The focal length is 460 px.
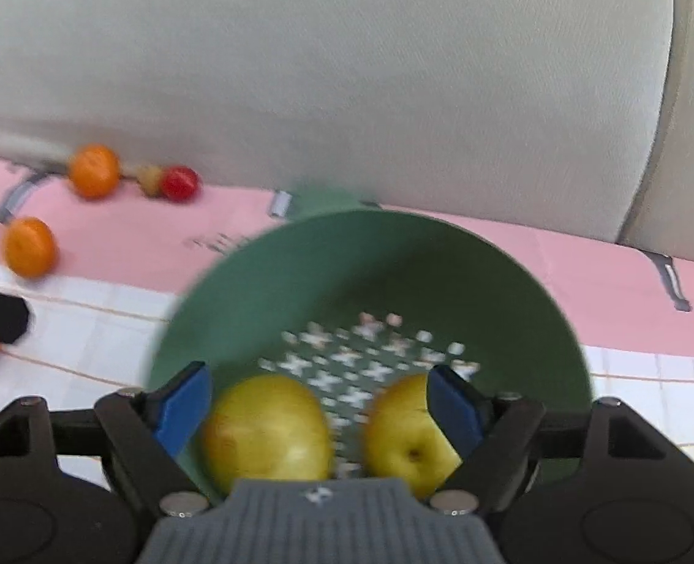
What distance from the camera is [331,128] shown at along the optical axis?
1.069ft

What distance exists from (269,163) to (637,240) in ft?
1.053

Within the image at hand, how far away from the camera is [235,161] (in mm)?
351

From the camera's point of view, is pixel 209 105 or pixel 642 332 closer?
pixel 642 332

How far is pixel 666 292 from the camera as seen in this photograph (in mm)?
303

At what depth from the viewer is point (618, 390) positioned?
254 mm

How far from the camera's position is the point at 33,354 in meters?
0.254

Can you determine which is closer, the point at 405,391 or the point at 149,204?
the point at 405,391

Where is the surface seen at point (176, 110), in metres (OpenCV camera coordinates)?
(-0.135, -0.135, 0.329)

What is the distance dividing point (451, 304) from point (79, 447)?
0.209 meters

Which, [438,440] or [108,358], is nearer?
[438,440]

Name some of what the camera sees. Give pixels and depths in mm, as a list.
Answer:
- green colander (265, 292): 241 mm

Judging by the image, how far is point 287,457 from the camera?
190mm

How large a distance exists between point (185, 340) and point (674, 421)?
302mm

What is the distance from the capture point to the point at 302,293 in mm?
256

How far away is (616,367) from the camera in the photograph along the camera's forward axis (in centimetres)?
26.5

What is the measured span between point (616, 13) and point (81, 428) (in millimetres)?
380

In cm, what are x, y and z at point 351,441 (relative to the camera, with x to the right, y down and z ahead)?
(0.3, 8.7, 24.2)
